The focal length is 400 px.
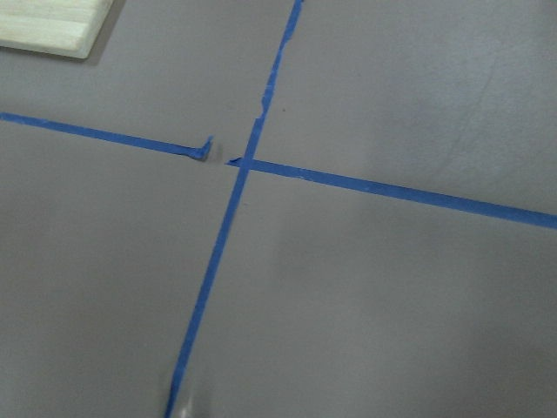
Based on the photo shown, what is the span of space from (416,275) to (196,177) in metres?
0.216

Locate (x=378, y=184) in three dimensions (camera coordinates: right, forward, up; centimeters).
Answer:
(8.2, 33.4, 1.9)

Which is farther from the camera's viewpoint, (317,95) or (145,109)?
(145,109)

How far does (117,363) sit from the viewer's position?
0.357m

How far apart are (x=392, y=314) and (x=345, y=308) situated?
1.43 inches

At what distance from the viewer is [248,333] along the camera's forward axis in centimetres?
33.2

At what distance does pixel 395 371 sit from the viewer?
0.294 m

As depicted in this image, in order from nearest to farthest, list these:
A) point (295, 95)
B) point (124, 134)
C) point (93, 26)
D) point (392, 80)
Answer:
point (392, 80) < point (295, 95) < point (124, 134) < point (93, 26)

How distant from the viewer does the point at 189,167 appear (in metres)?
0.391

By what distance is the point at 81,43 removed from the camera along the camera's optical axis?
17.98 inches

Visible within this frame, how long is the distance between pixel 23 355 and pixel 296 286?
27.8 cm

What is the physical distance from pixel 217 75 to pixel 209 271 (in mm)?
199

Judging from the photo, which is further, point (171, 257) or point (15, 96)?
point (15, 96)

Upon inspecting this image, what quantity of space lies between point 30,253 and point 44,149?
118 millimetres

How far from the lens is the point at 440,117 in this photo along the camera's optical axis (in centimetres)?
33.4

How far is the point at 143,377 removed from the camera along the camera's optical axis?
348 millimetres

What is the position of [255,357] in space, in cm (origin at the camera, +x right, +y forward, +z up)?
(-1.9, 32.6, -12.1)

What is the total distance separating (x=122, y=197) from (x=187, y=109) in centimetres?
11.0

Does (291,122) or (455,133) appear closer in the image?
(455,133)

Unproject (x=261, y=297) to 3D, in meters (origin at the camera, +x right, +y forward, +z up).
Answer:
(-0.015, 0.337, -0.075)

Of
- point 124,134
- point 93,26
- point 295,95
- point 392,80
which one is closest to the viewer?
point 392,80

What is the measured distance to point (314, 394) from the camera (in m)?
0.306

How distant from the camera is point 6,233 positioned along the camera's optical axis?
0.434 metres
